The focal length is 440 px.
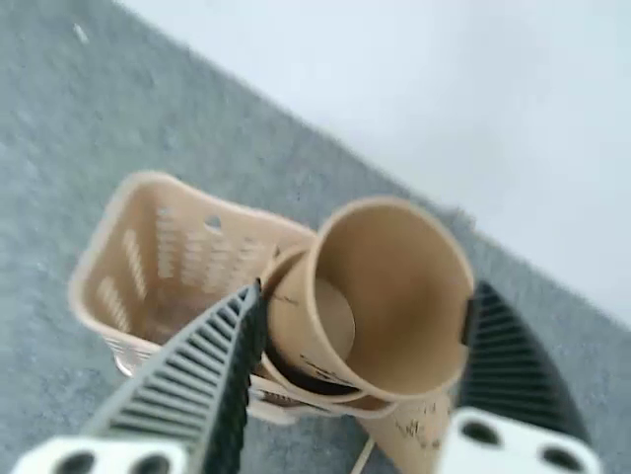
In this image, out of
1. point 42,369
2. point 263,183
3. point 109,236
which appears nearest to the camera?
point 109,236

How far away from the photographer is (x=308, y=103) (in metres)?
0.423

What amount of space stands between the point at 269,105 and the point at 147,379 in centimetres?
34.8

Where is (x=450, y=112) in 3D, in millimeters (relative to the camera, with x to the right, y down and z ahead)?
(114, -106, 372)

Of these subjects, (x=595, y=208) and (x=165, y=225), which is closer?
(x=165, y=225)

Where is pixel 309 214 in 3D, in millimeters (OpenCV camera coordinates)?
(-4, -21, 380)

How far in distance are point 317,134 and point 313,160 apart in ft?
0.090

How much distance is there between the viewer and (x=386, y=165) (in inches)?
17.45

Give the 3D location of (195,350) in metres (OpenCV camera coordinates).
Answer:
(-0.026, 0.025, 0.100)

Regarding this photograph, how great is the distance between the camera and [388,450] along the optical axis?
317 mm

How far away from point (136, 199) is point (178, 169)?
0.168m

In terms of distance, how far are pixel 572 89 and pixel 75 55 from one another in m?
0.387

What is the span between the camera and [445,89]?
35.9 cm

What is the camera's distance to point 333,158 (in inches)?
15.93

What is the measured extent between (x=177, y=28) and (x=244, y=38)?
64 millimetres

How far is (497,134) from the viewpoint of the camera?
370 mm

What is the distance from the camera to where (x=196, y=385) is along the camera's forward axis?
0.090m

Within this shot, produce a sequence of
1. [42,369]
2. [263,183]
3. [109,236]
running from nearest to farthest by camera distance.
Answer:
1. [109,236]
2. [42,369]
3. [263,183]

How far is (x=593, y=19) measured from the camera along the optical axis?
0.280 meters

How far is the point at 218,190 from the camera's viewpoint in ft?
1.197

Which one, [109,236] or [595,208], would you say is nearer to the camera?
[109,236]

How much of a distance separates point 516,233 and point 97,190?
14.92 inches

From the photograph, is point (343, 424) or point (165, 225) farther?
point (343, 424)
